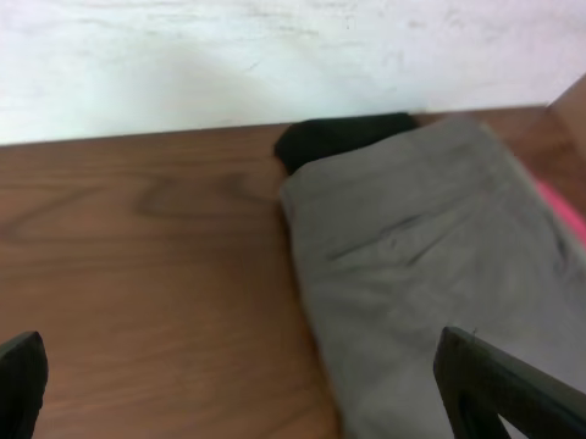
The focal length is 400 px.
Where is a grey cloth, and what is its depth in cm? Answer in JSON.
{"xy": [434, 248], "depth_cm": 35.4}
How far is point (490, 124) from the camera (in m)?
0.495
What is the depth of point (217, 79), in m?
0.380
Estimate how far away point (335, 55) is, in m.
0.379
